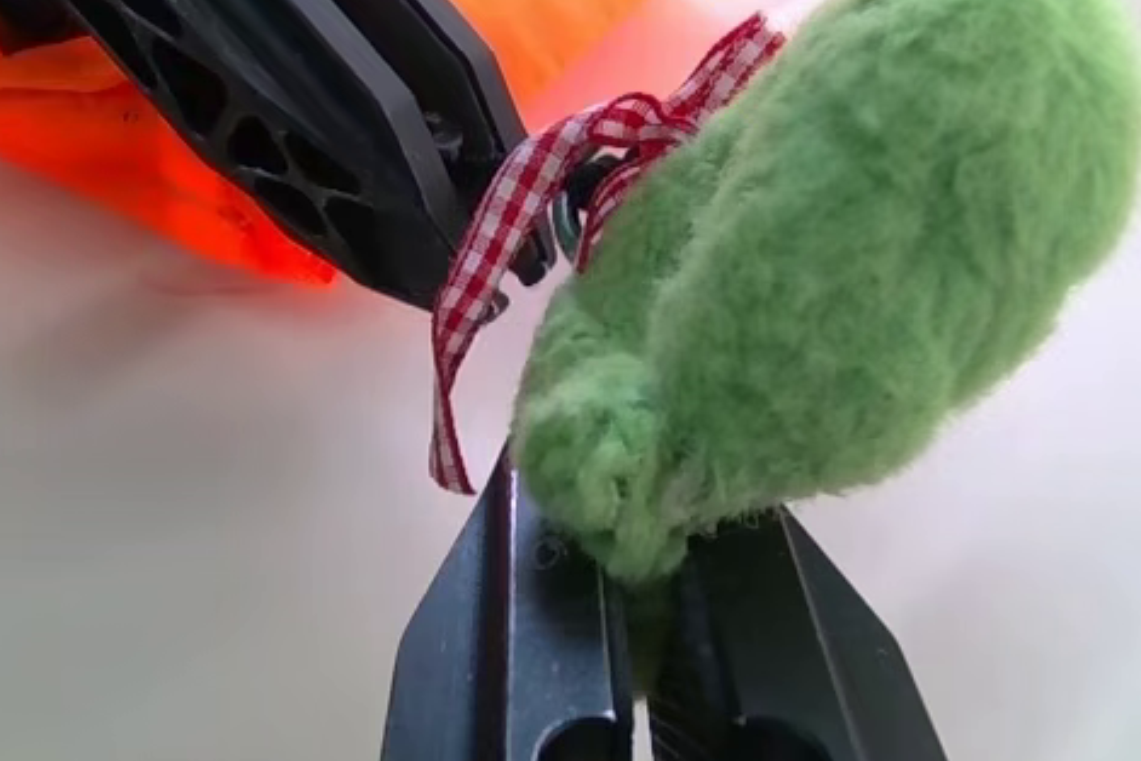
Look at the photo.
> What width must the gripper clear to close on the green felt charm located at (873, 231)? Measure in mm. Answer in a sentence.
The span of the green felt charm located at (873, 231) from edge to edge is 47 mm.
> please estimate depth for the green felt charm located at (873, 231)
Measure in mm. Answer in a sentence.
Along the camera's viewing axis, the green felt charm located at (873, 231) is 58 mm out.
